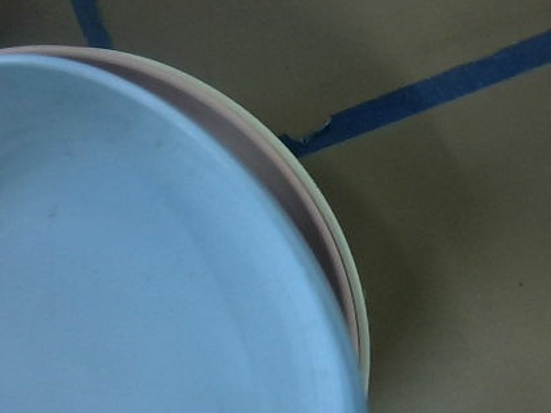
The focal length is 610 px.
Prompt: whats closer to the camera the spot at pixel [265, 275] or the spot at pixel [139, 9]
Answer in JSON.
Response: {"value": "spot at pixel [265, 275]"}

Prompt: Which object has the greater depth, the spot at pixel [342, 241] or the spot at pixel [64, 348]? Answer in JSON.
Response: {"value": "spot at pixel [64, 348]"}

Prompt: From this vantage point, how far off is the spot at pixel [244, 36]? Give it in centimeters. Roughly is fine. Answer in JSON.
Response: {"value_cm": 22}

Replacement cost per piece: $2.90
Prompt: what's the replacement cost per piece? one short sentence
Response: The replacement cost is $2.90 per piece.

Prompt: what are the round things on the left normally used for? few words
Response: holding or serving food

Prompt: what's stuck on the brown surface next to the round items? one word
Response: tape

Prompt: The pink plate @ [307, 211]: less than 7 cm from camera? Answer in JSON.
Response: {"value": false}

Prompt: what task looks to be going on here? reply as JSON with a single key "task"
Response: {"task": "stacking or unstacking dishes"}

